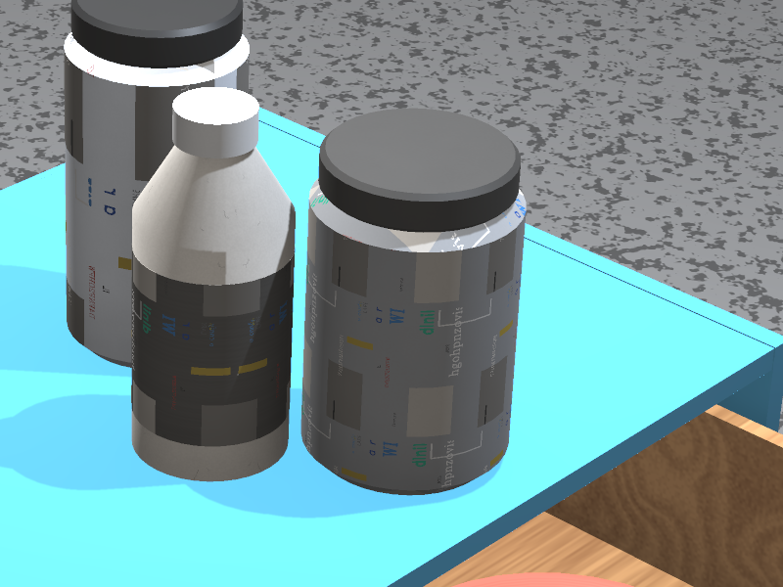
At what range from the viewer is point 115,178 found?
3.621 feet

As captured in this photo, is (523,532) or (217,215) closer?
(217,215)

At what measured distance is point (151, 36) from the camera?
1.076 metres

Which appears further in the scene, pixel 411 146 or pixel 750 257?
pixel 750 257

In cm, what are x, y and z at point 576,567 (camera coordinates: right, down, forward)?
(7.7, 11.4, 124.6)

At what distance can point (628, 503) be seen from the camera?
124.7 cm

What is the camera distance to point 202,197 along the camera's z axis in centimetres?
103.5

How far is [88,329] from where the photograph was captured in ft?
3.750

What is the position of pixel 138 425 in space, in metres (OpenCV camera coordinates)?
(-0.092, 0.048, 1.088)

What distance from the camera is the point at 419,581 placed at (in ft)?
3.424

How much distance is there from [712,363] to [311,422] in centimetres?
17.9

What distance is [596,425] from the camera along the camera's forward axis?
1.127 meters

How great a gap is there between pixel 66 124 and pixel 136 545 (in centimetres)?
17.1

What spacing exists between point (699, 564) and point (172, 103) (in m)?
0.309

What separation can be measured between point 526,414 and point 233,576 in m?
0.155

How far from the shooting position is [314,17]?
9.527ft

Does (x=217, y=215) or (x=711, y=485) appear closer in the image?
(x=217, y=215)
